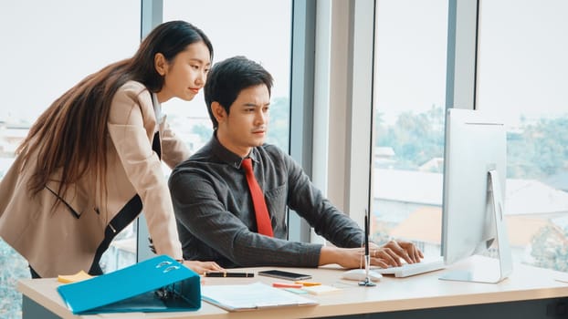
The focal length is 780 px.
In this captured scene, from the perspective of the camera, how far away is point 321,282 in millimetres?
2061

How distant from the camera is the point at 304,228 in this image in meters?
3.96

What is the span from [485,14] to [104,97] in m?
1.72

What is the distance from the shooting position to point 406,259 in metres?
2.32

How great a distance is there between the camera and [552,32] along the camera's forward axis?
2.92 m

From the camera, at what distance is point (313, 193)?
2789 mm

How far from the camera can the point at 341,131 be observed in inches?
154

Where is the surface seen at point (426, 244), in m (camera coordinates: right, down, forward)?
(0.65, 0.39, 3.59)

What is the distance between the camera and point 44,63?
312 cm

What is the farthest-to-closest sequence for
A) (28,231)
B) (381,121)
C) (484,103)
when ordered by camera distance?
(381,121), (484,103), (28,231)

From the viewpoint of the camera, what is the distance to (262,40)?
384cm

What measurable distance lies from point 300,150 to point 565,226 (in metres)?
1.45

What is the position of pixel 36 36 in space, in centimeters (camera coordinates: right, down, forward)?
(-99, -49, 309)

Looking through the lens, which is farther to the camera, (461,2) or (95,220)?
(461,2)

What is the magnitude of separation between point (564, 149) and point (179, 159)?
1416 millimetres

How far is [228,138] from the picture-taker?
8.42ft

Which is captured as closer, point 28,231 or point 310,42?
point 28,231

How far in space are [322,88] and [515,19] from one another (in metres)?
1.12

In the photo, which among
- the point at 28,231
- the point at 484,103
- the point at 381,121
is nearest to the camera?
the point at 28,231

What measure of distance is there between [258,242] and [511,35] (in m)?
1.45

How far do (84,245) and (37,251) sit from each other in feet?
0.45

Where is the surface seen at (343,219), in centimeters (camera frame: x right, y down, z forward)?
(21, 21, 271)
